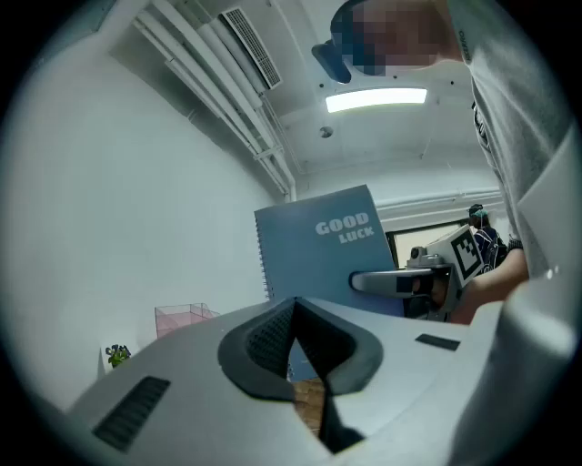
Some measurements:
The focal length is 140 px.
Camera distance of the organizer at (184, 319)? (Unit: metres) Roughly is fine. 0.6 m
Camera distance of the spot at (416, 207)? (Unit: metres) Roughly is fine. 1.6 m
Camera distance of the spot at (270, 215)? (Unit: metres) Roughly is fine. 0.2 m
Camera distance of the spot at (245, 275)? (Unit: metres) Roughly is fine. 1.4 m
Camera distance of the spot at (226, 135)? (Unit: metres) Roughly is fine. 1.3 m
